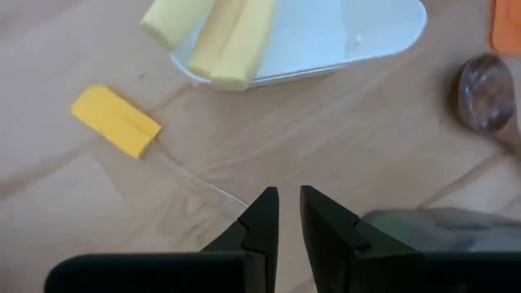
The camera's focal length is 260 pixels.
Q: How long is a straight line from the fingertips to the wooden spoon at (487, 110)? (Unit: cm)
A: 20.8 cm
